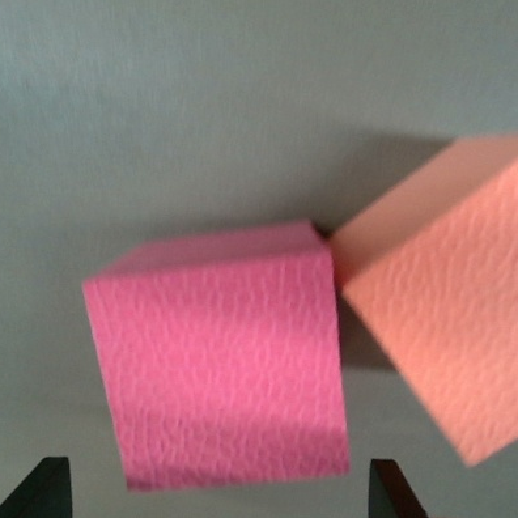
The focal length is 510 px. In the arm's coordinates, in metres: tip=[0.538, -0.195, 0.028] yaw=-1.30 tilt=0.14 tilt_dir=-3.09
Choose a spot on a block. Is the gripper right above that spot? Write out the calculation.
Block: at (496, 274)
Spot straight below the gripper: (227, 433)
Offset right in the image ≈ 0.070 m
Offset up in the image ≈ 0.075 m
Image right, in the arm's axes = (cos(yaw), sin(yaw)) = (cos(-1.30), sin(-1.30)) = (0.267, -0.964)
Image up, in the arm's axes = (-sin(yaw), cos(yaw)) = (0.964, 0.267)
Move = offset right × image right + offset up × image up = 0.070 × (0.267, -0.964) + 0.075 × (0.964, 0.267) = (0.091, -0.047) m
Goal = tip + move = (0.538, -0.195) + (0.091, -0.047) = (0.629, -0.242) m
Distance to move = √(0.091² + (-0.047)²) = 0.102 m
Lined up (within 0.02 m)? 0.102 ≥ 0.02, so no
